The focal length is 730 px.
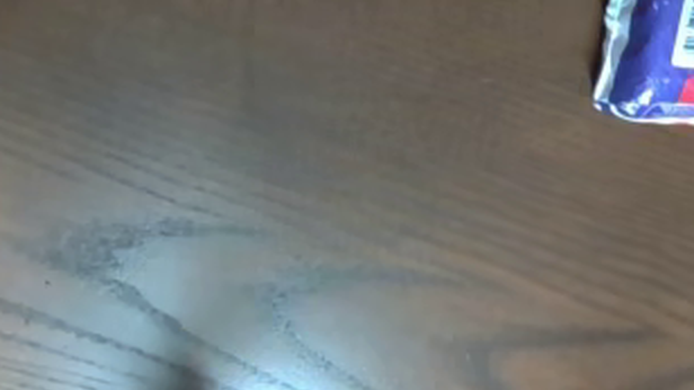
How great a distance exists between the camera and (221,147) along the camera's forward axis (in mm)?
353

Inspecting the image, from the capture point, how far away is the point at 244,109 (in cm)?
35.1

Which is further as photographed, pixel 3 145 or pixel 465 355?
pixel 465 355

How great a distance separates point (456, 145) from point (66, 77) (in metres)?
0.186

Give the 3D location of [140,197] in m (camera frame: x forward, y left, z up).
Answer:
(0.352, 0.100, -0.002)

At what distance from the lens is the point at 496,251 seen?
1.225ft

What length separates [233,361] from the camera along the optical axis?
368mm

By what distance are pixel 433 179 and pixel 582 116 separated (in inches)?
3.12

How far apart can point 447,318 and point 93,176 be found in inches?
7.46

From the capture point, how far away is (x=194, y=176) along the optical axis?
1.159 ft

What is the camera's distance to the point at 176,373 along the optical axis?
367 mm

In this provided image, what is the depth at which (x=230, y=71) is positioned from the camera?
1.141 feet

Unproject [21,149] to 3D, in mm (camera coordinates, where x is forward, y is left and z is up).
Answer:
(343, 153, 21)

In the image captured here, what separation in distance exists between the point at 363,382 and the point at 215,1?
0.660ft

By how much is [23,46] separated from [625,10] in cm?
27.0

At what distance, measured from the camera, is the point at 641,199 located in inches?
14.82

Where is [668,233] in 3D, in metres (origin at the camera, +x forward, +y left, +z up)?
(0.381, -0.166, -0.020)

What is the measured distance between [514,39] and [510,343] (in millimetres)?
154

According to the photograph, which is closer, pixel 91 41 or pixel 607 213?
pixel 91 41

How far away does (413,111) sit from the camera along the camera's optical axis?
1.177ft
